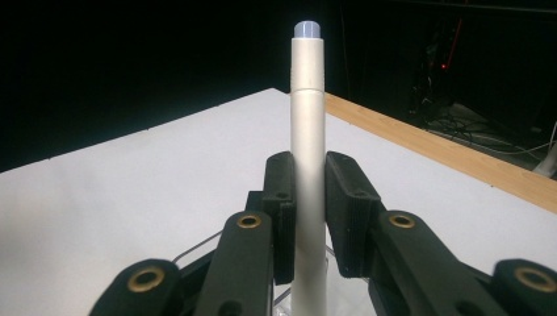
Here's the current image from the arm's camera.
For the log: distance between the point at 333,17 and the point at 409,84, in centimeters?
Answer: about 59 cm
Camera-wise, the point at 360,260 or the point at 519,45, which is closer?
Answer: the point at 360,260
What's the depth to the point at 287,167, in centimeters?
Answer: about 8 cm
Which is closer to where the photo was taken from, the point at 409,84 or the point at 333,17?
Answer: the point at 333,17
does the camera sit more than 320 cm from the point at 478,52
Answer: nope
